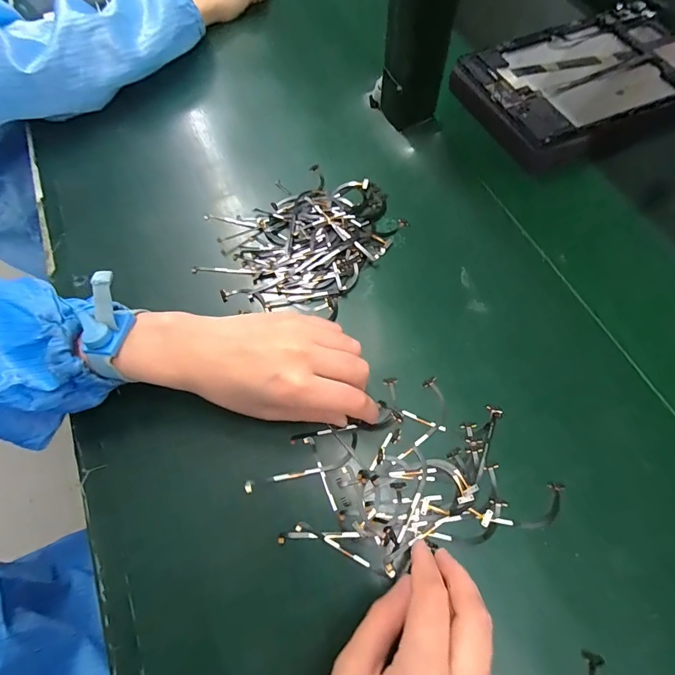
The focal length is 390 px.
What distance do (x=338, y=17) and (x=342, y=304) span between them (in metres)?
1.04

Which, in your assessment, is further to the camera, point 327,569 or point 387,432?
point 387,432

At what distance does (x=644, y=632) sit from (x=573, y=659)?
48 millimetres

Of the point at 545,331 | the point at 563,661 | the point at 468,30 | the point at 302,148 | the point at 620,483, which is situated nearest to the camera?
the point at 563,661

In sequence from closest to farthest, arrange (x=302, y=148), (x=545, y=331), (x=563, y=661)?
(x=563, y=661) → (x=545, y=331) → (x=302, y=148)

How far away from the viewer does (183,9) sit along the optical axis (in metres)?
0.43

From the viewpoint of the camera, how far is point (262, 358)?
0.23 m

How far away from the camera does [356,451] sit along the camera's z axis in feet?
0.90

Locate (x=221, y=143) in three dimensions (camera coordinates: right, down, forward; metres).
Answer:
(-0.125, -0.209, 0.422)

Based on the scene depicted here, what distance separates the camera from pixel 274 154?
1.385 feet

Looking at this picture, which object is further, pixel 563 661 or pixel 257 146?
pixel 257 146

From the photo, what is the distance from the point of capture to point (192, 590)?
0.24m

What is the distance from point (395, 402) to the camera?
0.28 m

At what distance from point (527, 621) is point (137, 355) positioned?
0.28 meters

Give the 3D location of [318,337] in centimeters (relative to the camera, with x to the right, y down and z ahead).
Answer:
(-1.2, 0.0, 24.9)

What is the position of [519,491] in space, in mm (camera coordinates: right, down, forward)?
(120, 102, 259)

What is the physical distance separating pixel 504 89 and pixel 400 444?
14.15 inches

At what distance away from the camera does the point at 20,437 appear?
264mm

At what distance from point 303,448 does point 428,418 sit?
91 millimetres

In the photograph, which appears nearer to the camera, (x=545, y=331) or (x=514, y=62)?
(x=545, y=331)

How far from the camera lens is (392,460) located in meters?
0.27

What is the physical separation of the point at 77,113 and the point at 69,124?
1.5 centimetres

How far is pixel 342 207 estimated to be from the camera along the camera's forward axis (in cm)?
35.7
